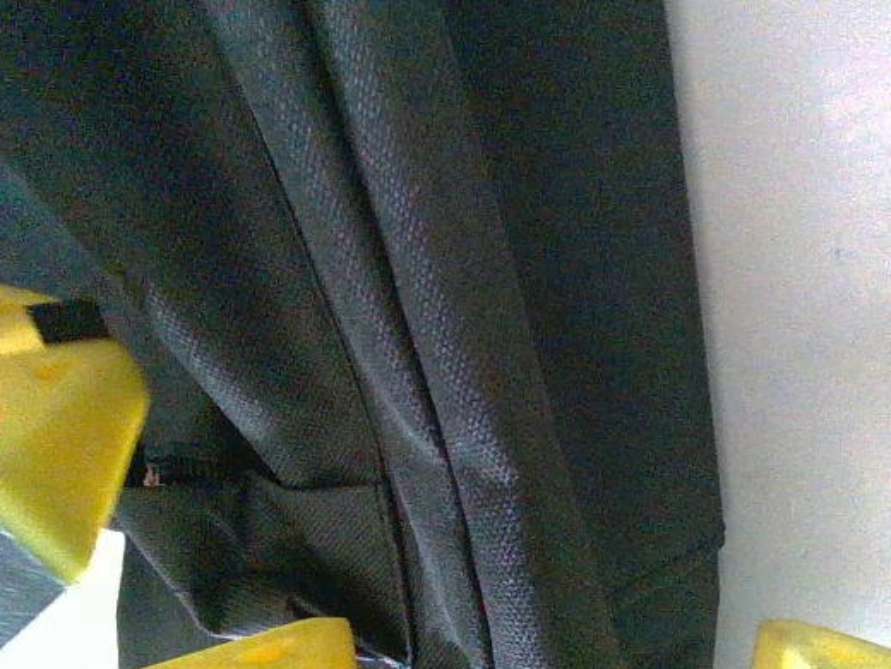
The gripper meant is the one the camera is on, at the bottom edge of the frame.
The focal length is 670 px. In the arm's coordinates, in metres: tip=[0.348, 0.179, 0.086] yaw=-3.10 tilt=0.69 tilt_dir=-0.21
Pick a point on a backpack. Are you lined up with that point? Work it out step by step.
Backpack: at (514, 515)
Where the gripper would land, going straight down: (558, 650)
Gap right in the picture ≈ -0.005 m
Gap up in the picture ≈ 0.020 m
Picture right, in the arm's axes = (cos(yaw), sin(yaw)) = (cos(-3.10), sin(-3.10)) = (-0.999, -0.042)
Picture up, in the arm's axes = (-sin(yaw), cos(yaw)) = (0.042, -0.999)
Move = gap right × picture right + gap up × picture up = -0.005 × (-0.999, -0.042) + 0.020 × (0.042, -0.999) = (0.006, -0.020) m
Goal = tip + move = (0.348, 0.179) + (0.006, -0.020) = (0.354, 0.159) m
Length of the move = √(0.006² + (-0.020)²) = 0.021 m
Lined up (within 0.02 m)? 0.021 ≥ 0.02, so no
